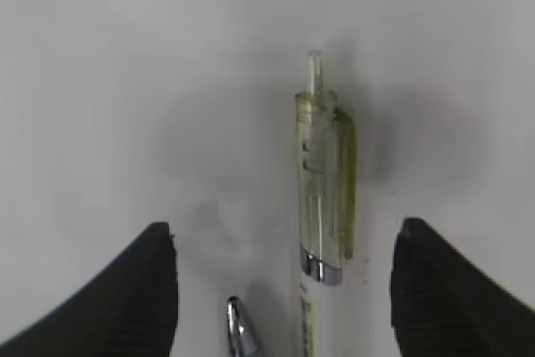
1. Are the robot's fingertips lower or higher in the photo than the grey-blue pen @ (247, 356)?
higher
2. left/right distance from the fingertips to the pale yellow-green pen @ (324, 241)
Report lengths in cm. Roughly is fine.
1 centimetre to the right
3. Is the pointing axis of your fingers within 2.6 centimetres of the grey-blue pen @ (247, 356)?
no
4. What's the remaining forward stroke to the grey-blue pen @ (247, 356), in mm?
around 14 millimetres
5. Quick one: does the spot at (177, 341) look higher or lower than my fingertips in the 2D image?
lower
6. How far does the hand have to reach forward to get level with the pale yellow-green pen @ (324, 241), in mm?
around 18 millimetres
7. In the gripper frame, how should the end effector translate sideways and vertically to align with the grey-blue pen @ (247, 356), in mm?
10 millimetres left; 51 millimetres down
